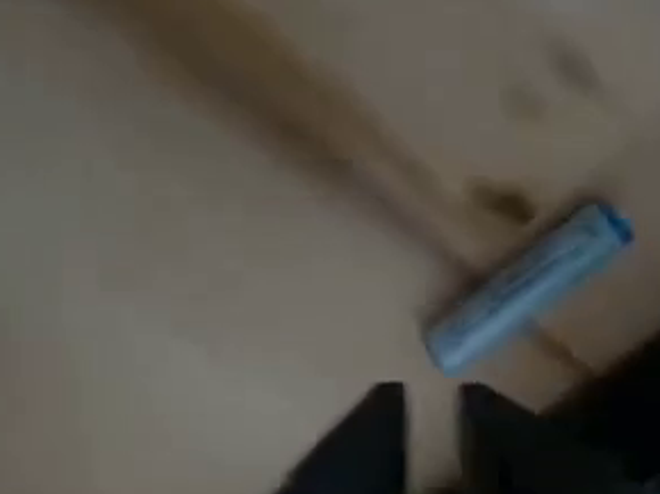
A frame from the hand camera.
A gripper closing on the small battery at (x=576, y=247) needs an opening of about 11 mm.
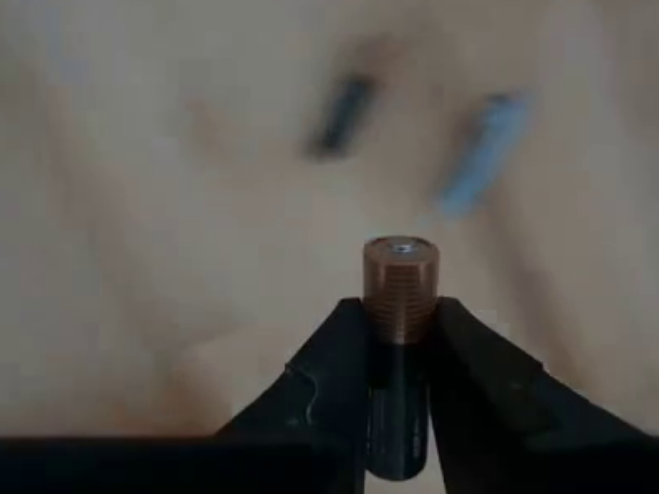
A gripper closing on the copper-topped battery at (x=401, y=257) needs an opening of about 13 mm.
